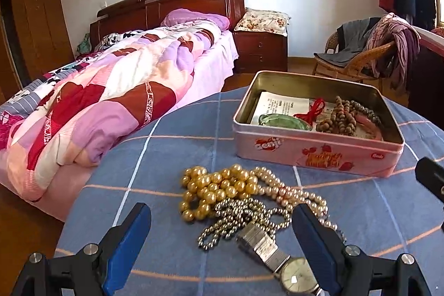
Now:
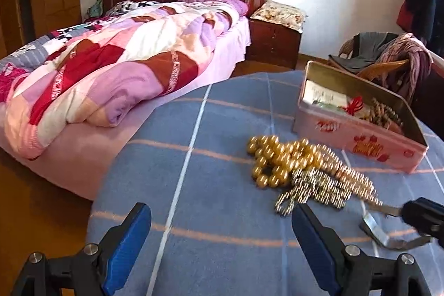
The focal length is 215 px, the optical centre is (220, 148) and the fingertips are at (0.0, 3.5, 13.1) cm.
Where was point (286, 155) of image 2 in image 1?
[213, 186]
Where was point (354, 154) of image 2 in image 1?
[308, 168]
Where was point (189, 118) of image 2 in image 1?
[132, 158]
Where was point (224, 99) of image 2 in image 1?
[168, 132]
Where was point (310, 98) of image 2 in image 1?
[262, 112]
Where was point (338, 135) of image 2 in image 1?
[284, 151]
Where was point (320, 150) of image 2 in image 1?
[255, 175]
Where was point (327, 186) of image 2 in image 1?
[258, 215]
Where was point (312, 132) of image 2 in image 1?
[254, 153]
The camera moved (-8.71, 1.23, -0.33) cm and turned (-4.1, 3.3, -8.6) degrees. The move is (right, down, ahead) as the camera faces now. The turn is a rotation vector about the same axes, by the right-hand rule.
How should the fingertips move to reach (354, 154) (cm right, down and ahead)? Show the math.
Match in image 1: (308, 168)
Lens distortion: too large to triangulate
Depth ≈ 23.3 cm
Right of the camera ≈ 16.9 cm
Down from the camera ≈ 0.7 cm
Offset = (right, down, depth) - fingertips = (16.9, 0.7, 23.3) - (0.0, 3.5, 13.1) = (16.9, -2.8, 10.2) cm
Between the fingers? no
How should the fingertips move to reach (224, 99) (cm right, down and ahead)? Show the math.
Match in image 1: (168, 132)
Lens distortion: small
With the camera's turn undone = (168, 132) rotated by (4.1, -3.3, 8.6) degrees = (158, 107)
Parallax in x = 158 - 224 = -66 px
Pixels from centre = 158 - 220 = -62 px
Depth = (focal length × move right - pixels from centre × move ahead) / parallax = (215 × (-8.71) - (-62) × (-0.33)) / (-66) = (-1872.65 - 20.46) / (-66) = -1893.11 / (-66) = 28.7 cm
Right of the camera ≈ 0.5 cm
Down from the camera ≈ -6.7 cm
Offset = (right, down, depth) - fingertips = (0.5, -6.7, 28.7) - (0.0, 3.5, 13.1) = (0.5, -10.2, 15.6) cm
Between the fingers? no
